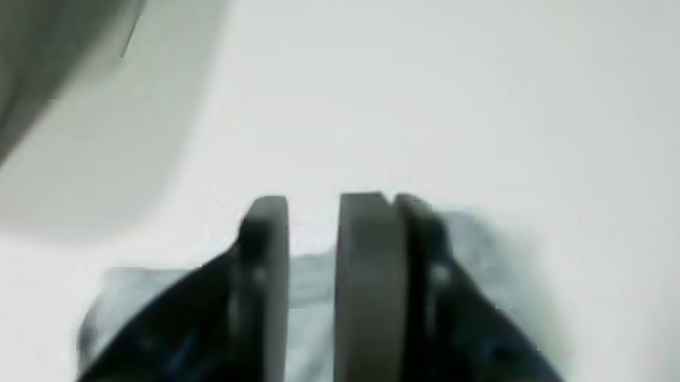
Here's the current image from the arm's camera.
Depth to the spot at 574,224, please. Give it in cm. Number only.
33.3

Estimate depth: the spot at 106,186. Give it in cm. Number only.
39.3

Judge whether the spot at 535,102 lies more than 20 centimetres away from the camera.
Yep.

